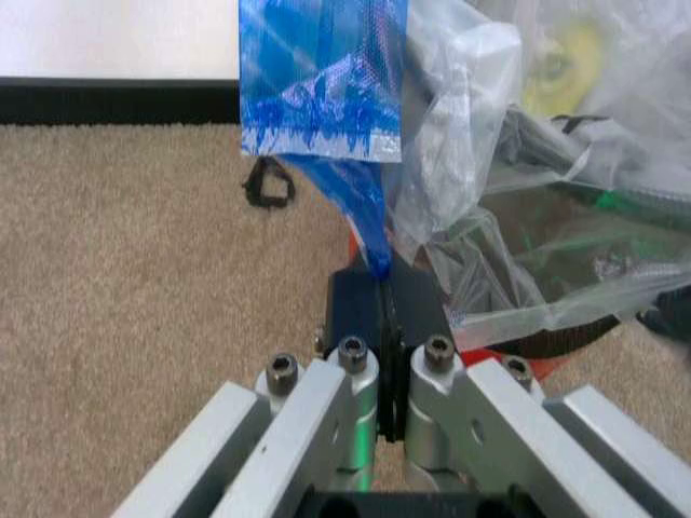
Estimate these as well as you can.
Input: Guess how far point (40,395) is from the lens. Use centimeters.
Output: Roughly 30.5 cm.
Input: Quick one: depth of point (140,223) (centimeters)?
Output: About 39.7 cm.
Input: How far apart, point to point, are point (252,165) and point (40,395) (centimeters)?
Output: Estimated: 27.6 cm.
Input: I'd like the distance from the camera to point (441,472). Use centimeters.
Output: Around 9.5 cm.
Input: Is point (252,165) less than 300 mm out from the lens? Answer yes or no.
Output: no
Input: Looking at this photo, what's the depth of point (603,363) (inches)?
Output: I'd estimate 14.8 in.
